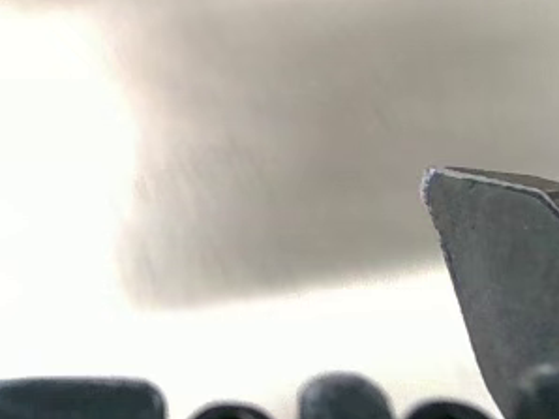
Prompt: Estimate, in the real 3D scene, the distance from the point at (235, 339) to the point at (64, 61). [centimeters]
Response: 10.4

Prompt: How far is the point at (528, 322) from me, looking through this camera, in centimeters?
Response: 8.6

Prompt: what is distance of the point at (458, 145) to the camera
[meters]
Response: 0.209

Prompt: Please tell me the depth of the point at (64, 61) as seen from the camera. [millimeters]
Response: 226

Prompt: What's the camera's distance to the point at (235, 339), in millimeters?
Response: 189

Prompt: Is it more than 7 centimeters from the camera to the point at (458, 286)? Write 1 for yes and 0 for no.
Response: 1

